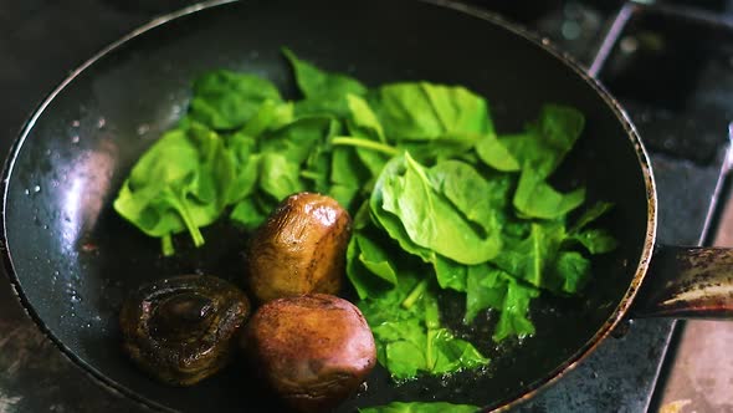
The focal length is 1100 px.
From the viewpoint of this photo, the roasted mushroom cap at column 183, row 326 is 387mm away.
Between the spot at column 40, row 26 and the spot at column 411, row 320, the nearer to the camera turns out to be the spot at column 411, row 320.
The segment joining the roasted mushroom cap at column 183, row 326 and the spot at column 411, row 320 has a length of 89mm.
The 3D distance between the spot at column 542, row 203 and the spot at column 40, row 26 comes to 270mm.
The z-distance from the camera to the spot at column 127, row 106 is 482mm.
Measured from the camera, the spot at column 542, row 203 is 446mm away.
